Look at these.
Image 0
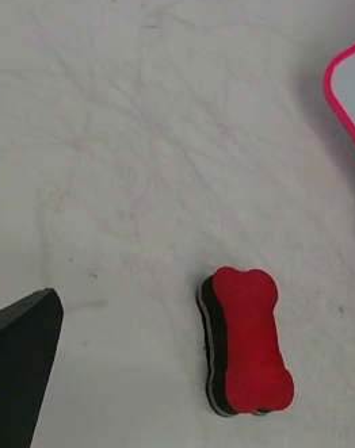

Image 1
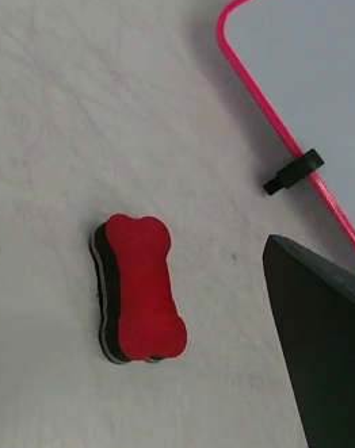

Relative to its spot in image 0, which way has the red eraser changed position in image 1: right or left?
left
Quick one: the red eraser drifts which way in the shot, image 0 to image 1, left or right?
left
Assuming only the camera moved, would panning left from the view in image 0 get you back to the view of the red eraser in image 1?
no
